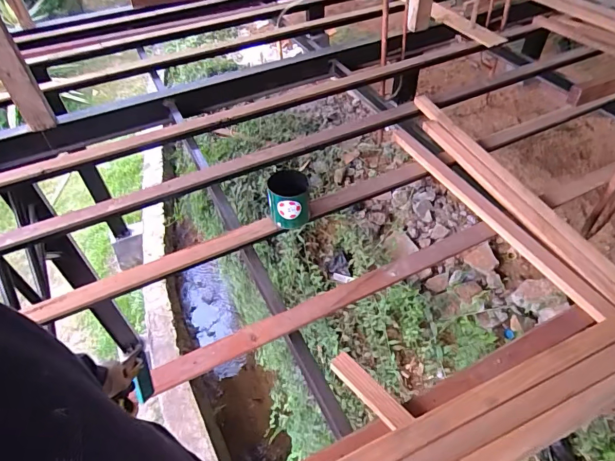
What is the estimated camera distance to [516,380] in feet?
4.251

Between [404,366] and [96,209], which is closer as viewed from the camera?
[96,209]

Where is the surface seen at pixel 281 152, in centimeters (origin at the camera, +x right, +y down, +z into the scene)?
(-14.6, -43.6, 226.9)

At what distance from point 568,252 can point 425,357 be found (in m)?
1.129

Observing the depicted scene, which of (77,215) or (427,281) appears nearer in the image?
(77,215)

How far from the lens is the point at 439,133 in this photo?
2.389m

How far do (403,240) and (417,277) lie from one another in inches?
10.95

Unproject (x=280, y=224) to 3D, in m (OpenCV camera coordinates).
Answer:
(-0.127, -0.027, 1.907)

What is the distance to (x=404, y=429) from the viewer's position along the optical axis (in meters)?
1.215

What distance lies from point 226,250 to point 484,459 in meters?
1.289

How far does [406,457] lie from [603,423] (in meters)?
1.705

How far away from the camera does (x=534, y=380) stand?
129.4 cm

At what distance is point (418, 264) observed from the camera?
1.765 metres

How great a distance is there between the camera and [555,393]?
1.277 m

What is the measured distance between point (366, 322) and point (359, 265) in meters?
0.424

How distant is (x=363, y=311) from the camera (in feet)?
9.076

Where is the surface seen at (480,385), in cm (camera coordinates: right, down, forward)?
(55.5, 49.7, 130.6)

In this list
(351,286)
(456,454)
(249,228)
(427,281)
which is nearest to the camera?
(456,454)

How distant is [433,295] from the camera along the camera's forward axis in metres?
2.767

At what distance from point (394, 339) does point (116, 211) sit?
6.031 feet

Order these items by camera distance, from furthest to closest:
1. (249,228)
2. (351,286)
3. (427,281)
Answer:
1. (427,281)
2. (249,228)
3. (351,286)

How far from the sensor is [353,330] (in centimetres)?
274.0

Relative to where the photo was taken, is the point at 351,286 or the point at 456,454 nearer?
the point at 456,454
